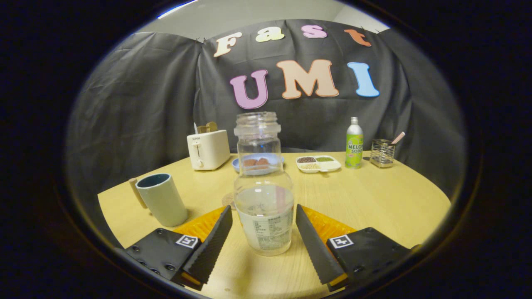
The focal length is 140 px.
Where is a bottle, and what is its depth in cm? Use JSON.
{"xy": [263, 196], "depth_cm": 10.9}
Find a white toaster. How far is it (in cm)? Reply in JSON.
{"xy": [209, 153], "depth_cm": 49.3}
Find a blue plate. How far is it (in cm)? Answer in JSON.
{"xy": [270, 157], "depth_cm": 11.1}
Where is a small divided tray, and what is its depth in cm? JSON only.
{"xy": [309, 163], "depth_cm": 45.5}
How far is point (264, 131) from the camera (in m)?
0.11
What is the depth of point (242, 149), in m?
0.11
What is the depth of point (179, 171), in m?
0.52
